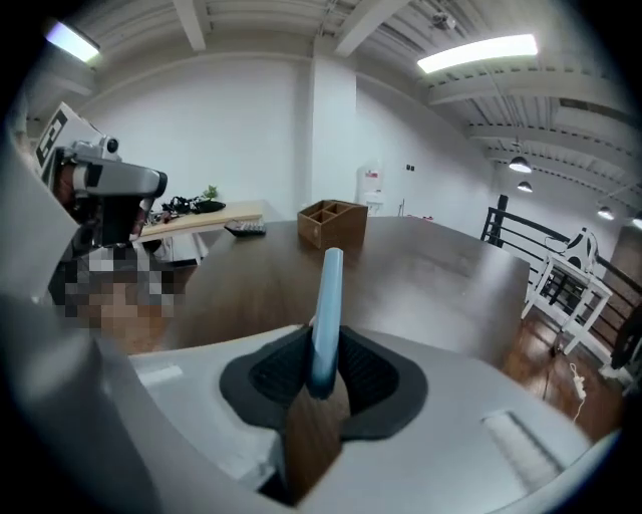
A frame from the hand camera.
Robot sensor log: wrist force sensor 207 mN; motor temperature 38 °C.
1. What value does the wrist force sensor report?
207 mN
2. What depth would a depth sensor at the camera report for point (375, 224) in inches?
27.5 inches.
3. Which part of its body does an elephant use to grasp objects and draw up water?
An elephant uses its trunk for these tasks.
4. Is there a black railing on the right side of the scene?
Yes, there is.
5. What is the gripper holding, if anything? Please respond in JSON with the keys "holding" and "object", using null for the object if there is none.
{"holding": true, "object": "slender light blue object"}
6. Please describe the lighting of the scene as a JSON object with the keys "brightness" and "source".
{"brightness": "well lit", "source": "ceiling lights"}
